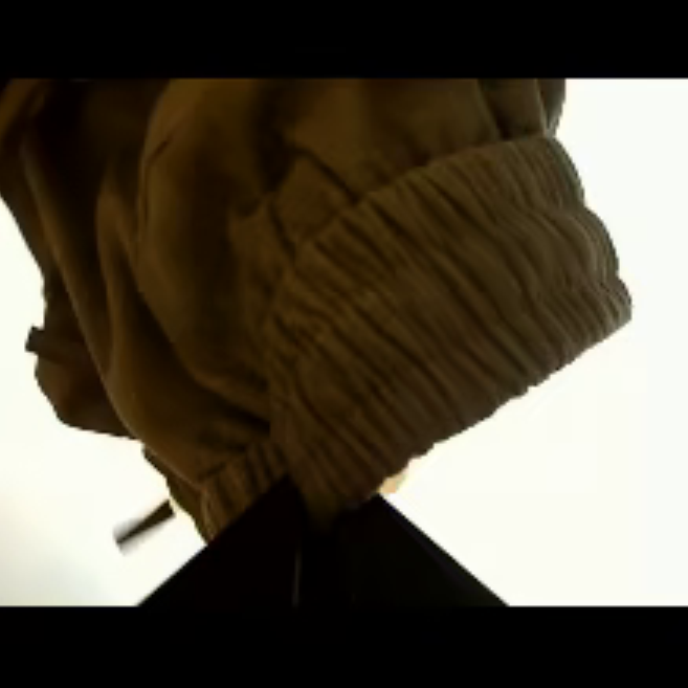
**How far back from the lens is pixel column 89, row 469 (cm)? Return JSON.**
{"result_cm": 37.8}

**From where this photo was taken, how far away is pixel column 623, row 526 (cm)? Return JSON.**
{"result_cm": 30.7}

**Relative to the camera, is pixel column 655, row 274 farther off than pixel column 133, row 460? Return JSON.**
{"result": false}

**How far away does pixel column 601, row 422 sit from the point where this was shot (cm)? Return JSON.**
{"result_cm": 30.2}

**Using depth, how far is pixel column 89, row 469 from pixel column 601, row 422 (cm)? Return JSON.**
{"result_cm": 25.6}

